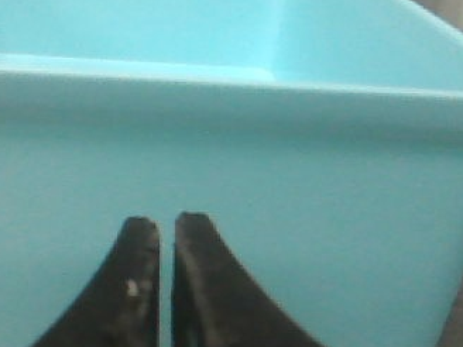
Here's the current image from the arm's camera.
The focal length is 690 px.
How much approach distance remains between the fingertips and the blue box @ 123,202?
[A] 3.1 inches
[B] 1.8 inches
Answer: A
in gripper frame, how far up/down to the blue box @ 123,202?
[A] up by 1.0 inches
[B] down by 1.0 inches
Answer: B
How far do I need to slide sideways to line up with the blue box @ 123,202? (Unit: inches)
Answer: Left by 0.4 inches
